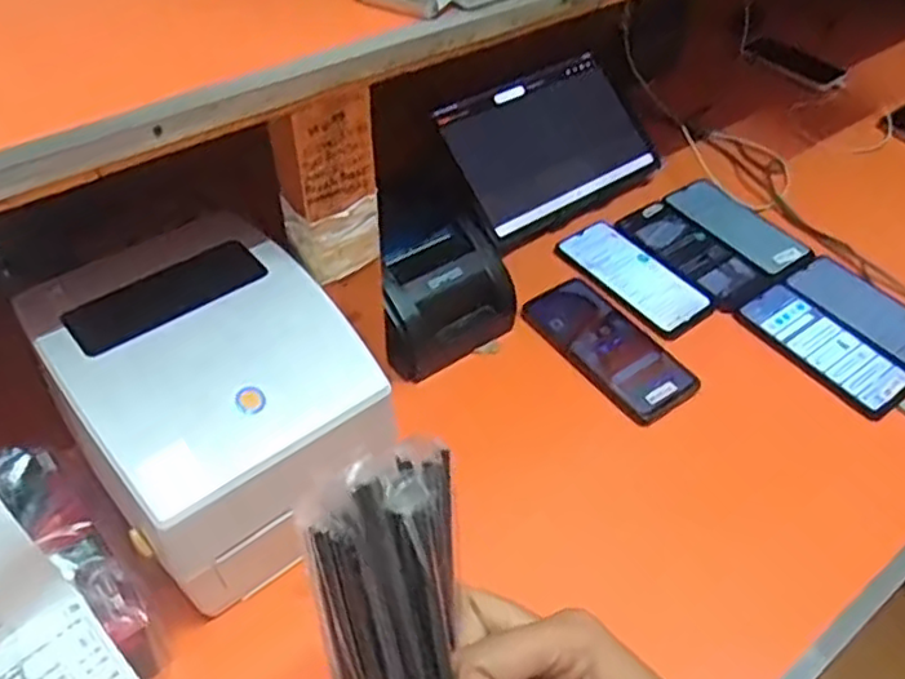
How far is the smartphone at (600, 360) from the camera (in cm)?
74.0
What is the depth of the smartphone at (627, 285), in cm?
80.5
